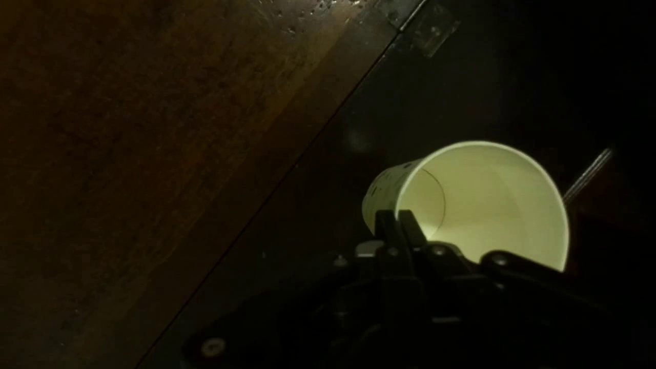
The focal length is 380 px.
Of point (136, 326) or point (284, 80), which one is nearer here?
point (284, 80)

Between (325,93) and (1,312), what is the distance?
0.359 m

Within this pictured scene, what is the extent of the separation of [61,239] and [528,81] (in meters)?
0.446

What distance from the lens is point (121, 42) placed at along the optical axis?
315 mm

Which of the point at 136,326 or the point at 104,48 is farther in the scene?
the point at 136,326

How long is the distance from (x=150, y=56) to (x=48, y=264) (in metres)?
0.211

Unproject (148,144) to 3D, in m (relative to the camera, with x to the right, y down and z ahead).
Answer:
(-0.160, -0.037, 0.330)

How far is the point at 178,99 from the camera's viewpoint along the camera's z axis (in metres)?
0.325

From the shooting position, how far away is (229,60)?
12.70 inches

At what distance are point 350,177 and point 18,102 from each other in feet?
0.950

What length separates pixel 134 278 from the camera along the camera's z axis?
1.146ft

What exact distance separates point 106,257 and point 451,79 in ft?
1.156

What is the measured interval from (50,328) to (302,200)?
0.265 metres

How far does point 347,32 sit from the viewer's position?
324mm

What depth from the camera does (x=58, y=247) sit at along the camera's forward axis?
0.341 metres

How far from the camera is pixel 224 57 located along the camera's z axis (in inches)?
12.67

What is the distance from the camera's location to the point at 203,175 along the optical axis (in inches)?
13.28

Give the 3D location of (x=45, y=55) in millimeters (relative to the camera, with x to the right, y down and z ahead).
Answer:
(-237, -109, 313)

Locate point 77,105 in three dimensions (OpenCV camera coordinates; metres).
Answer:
(-0.216, -0.069, 0.321)

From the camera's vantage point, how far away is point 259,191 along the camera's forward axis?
1.123 feet
